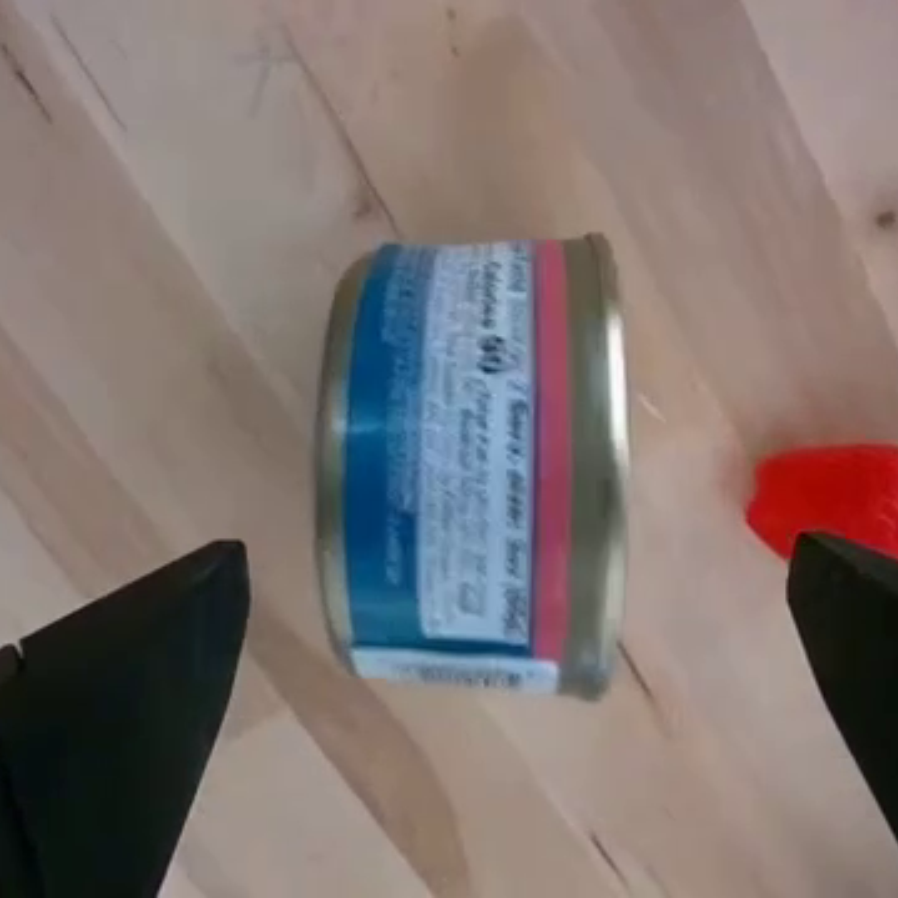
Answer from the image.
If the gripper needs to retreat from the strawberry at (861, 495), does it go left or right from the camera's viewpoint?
left
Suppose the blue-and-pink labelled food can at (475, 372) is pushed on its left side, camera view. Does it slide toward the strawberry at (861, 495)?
yes
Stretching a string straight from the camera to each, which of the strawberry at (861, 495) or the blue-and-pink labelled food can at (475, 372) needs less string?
the blue-and-pink labelled food can
